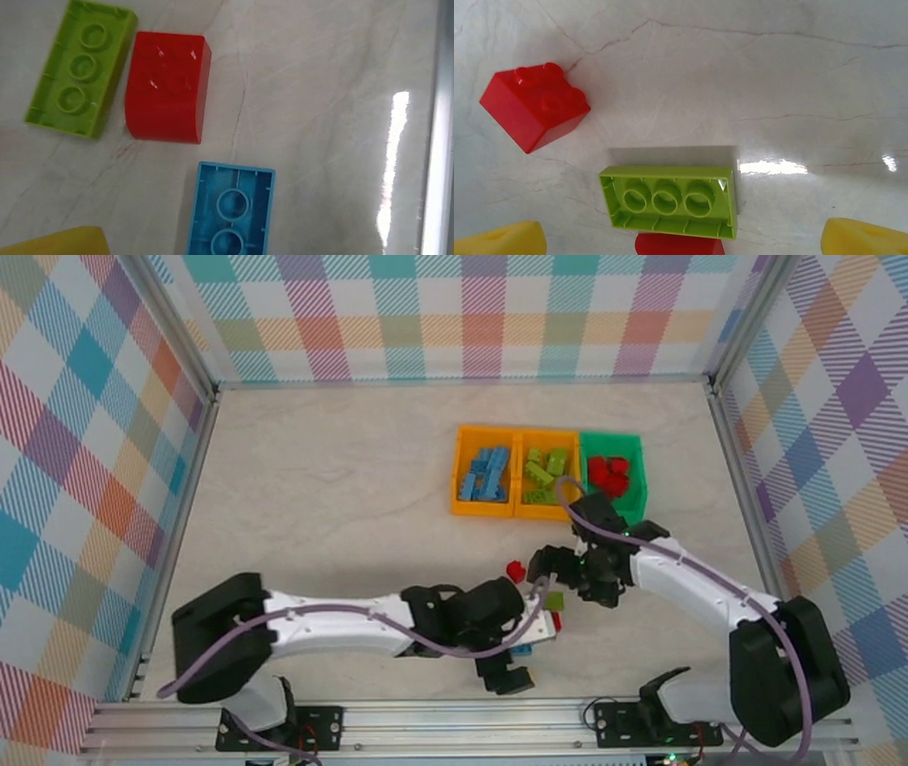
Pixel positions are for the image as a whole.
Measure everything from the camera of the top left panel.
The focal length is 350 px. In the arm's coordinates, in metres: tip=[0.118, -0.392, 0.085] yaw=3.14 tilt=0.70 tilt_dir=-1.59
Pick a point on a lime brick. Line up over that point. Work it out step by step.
Lime brick: pixel (80, 69)
Going straight down, the gripper lands at: (277, 226)
Gap right in the image ≈ -0.094 m
Gap up in the image ≈ 0.073 m
Image right, in the arm's axes = (cos(yaw), sin(yaw)) = (cos(3.14), sin(3.14)) = (-1.000, 0.002)
Image up, in the arm's axes = (-sin(yaw), cos(yaw)) = (-0.002, -1.000)
Move = gap right × image right + gap up × image up = -0.094 × (-1.000, 0.002) + 0.073 × (-0.002, -1.000) = (0.094, -0.073) m
Target = tip + move = (0.118, -0.392) + (0.094, -0.073) = (0.212, -0.465) m
Distance to move = √(0.094² + (-0.073)²) = 0.119 m
Lined up before the move (within 0.02 m)? 0.119 ≥ 0.02, so no
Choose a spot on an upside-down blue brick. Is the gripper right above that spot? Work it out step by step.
Upside-down blue brick: pixel (226, 245)
Going straight down, the gripper lands at: (277, 226)
Gap right in the image ≈ -0.021 m
Gap up in the image ≈ -0.005 m
Image right, in the arm's axes = (cos(yaw), sin(yaw)) = (cos(3.14), sin(3.14)) = (-1.000, 0.002)
Image up, in the arm's axes = (-sin(yaw), cos(yaw)) = (-0.002, -1.000)
Move = gap right × image right + gap up × image up = -0.021 × (-1.000, 0.002) + (-0.005) × (-0.002, -1.000) = (0.021, 0.005) m
Target = tip + move = (0.118, -0.392) + (0.021, 0.005) = (0.139, -0.387) m
Distance to move = √(0.021² + 0.005²) = 0.022 m
Lined up (within 0.02 m)? 0.022 ≥ 0.02, so no
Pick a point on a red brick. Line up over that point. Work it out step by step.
Red brick: pixel (167, 87)
Going straight down, the gripper lands at: (277, 226)
Gap right in the image ≈ -0.048 m
Gap up in the image ≈ 0.060 m
Image right, in the arm's axes = (cos(yaw), sin(yaw)) = (cos(3.14), sin(3.14)) = (-1.000, 0.002)
Image up, in the arm's axes = (-sin(yaw), cos(yaw)) = (-0.002, -1.000)
Move = gap right × image right + gap up × image up = -0.048 × (-1.000, 0.002) + 0.060 × (-0.002, -1.000) = (0.048, -0.060) m
Target = tip + move = (0.118, -0.392) + (0.048, -0.060) = (0.166, -0.452) m
Distance to move = √(0.048² + (-0.060)²) = 0.077 m
Lined up before the move (within 0.02 m)? 0.077 ≥ 0.02, so no
